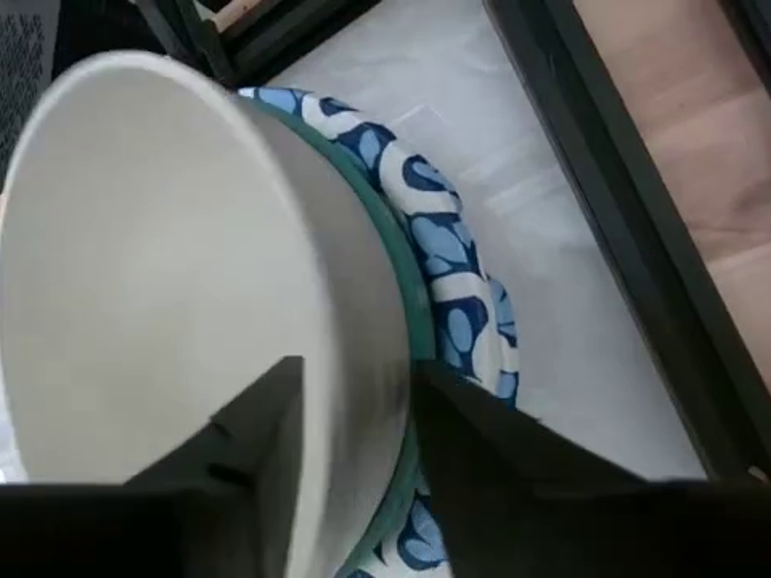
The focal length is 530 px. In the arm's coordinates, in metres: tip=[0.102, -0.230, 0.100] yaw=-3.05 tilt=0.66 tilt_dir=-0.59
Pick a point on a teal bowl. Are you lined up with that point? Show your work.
Teal bowl: pixel (420, 323)
Where the gripper would land if lowered straight down: (362, 383)
Gap right in the picture: about 0.000 m
Gap up in the picture: about 0.012 m
Picture right, in the arm's axes = (cos(yaw), sin(yaw)) = (cos(-3.05), sin(-3.05)) = (-0.996, -0.091)
Picture up, in the arm's axes = (-sin(yaw), cos(yaw)) = (0.091, -0.996)
Move = gap right * picture right + gap up * picture up = 0.000 * (-0.996, -0.091) + 0.012 * (0.091, -0.996) = (0.001, -0.012) m
Goal = tip + move = (0.102, -0.230) + (0.001, -0.012) = (0.103, -0.242) m
Length of the move = sqrt(0.001^2 + (-0.012)^2) = 0.012 m
Lined up (within 0.02 m)? 0.012 < 0.02, so yes
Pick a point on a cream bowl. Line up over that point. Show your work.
Cream bowl: pixel (174, 275)
Where the gripper would land if lowered straight down: (362, 383)
Gap right in the picture: about -0.091 m
Gap up in the picture: about 0.027 m
Picture right, in the arm's axes = (cos(yaw), sin(yaw)) = (cos(-3.05), sin(-3.05)) = (-0.996, -0.091)
Picture up, in the arm's axes = (-sin(yaw), cos(yaw)) = (0.091, -0.996)
Move = gap right * picture right + gap up * picture up = -0.091 * (-0.996, -0.091) + 0.027 * (0.091, -0.996) = (0.093, -0.019) m
Goal = tip + move = (0.102, -0.230) + (0.093, -0.019) = (0.195, -0.249) m
Length of the move = sqrt(0.093^2 + (-0.019)^2) = 0.095 m
Lined up already (within 0.02 m)? 0.095 >= 0.02, so no
